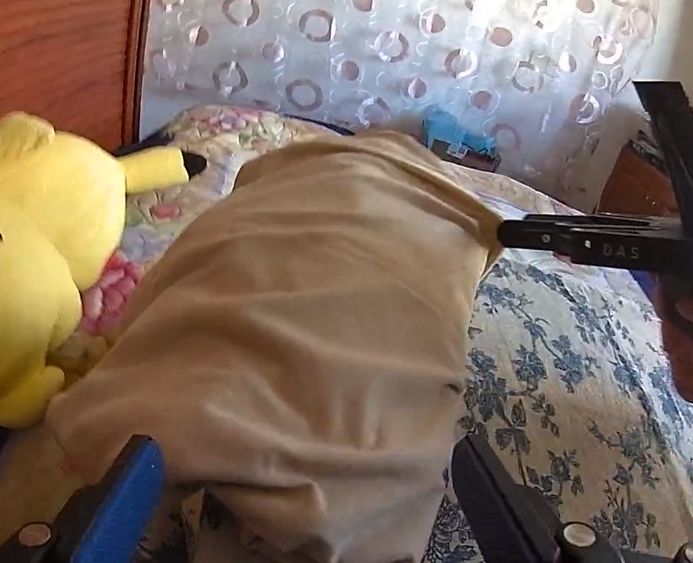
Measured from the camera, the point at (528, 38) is 165 cm away.
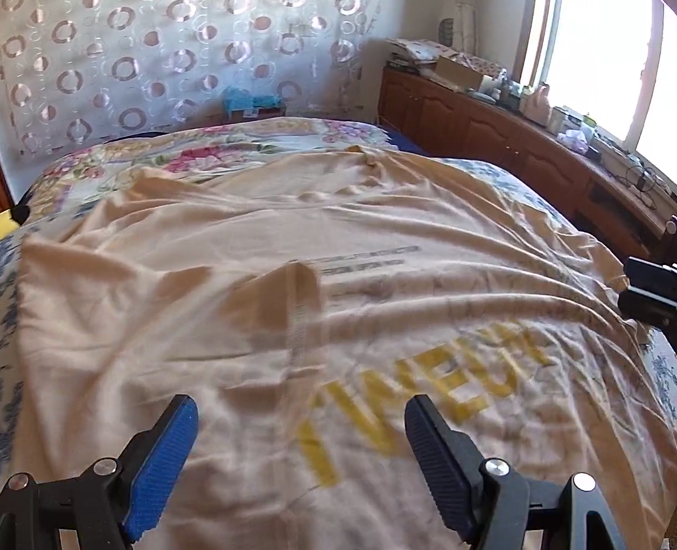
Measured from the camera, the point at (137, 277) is 17 cm away.
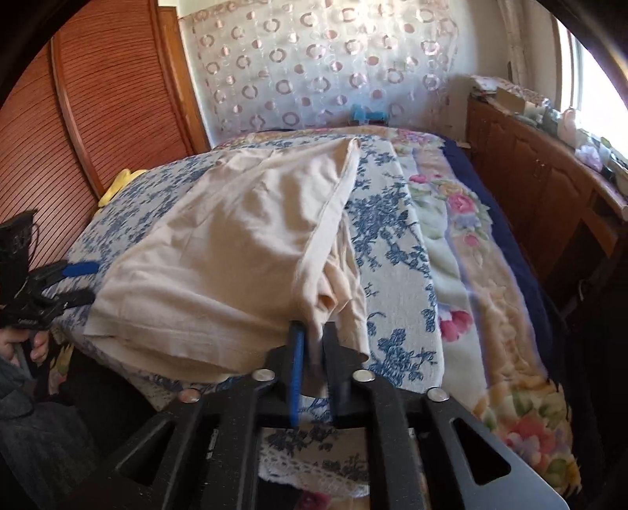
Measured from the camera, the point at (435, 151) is 99 cm away.
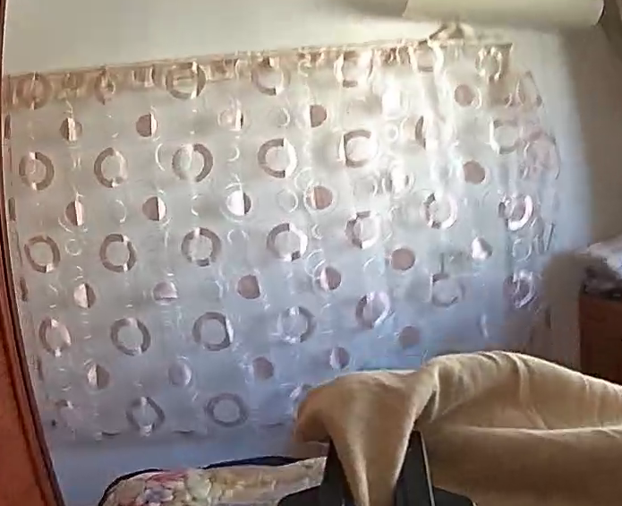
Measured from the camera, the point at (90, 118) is 189 cm away.
